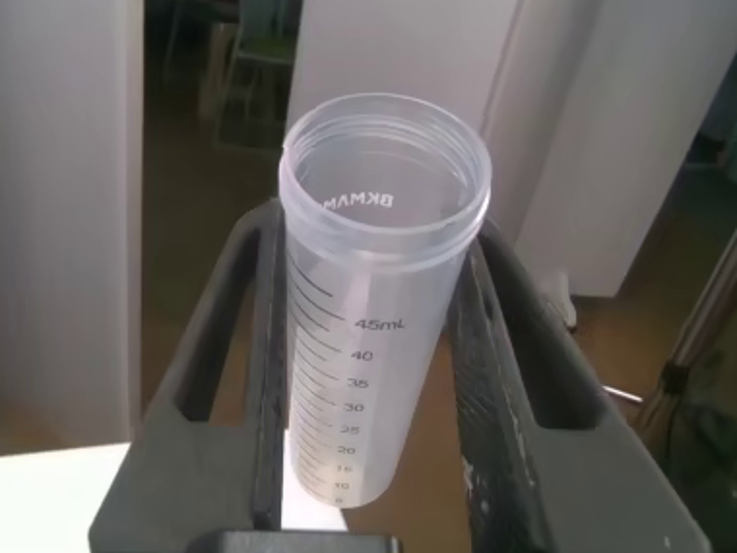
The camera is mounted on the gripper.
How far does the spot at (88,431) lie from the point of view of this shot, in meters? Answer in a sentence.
The z-distance from the camera to the spot at (88,431) is 1.13 m.
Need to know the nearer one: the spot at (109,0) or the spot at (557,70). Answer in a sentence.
Of the spot at (557,70) and the spot at (109,0), the one nearer the lens is the spot at (109,0).
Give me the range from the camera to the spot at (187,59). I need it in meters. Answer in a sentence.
From where the picture was taken, the spot at (187,59) is about 3.23 m away.
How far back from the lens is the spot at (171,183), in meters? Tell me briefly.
The camera depth at the spot at (171,183) is 2.17 m.
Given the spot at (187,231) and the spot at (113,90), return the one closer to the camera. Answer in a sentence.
Between the spot at (187,231) and the spot at (113,90), the one more in the foreground is the spot at (113,90).
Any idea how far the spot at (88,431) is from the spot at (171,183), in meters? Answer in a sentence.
The 3D distance between the spot at (88,431) and the spot at (171,183) comes to 1.22 m.
